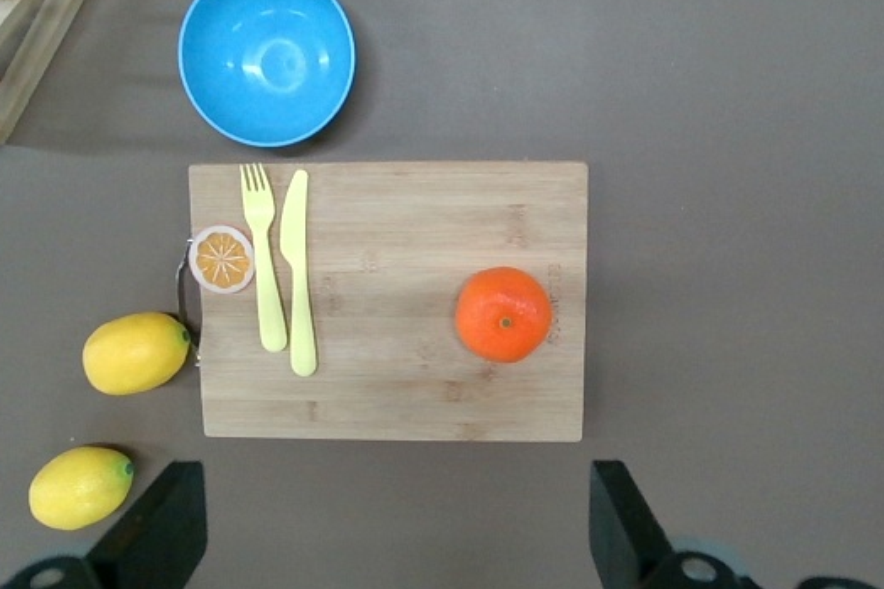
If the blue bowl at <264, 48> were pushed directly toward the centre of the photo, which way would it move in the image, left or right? Right.
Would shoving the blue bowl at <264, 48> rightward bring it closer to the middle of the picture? Yes.
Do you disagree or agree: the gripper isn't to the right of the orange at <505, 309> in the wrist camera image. Agree.
